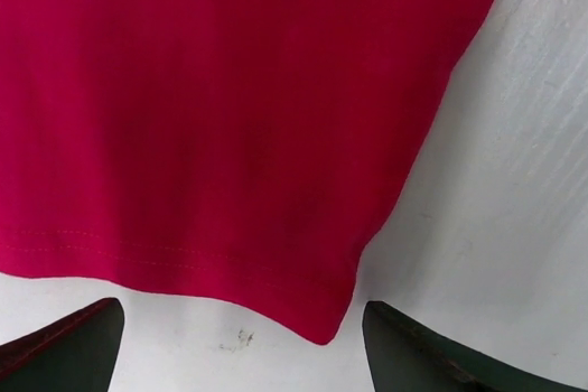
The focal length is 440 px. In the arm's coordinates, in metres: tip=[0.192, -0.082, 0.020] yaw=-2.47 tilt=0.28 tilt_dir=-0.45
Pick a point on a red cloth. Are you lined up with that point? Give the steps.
Red cloth: pixel (212, 139)
Going straight down, the gripper lands at: (244, 298)
Gap right in the image ≈ -0.007 m
Gap up in the image ≈ 0.058 m
Image right, in the arm's axes = (cos(yaw), sin(yaw)) = (cos(-2.47), sin(-2.47)) = (-0.783, -0.622)
Image up, in the arm's axes = (-sin(yaw), cos(yaw)) = (0.622, -0.783)
Move = gap right * image right + gap up * image up = -0.007 * (-0.783, -0.622) + 0.058 * (0.622, -0.783) = (0.042, -0.041) m
New position = tip + move = (0.192, -0.082) + (0.042, -0.041) = (0.234, -0.123) m
Length of the move = sqrt(0.042^2 + (-0.041)^2) = 0.059 m
Lined up (within 0.02 m)? 0.059 >= 0.02, so no
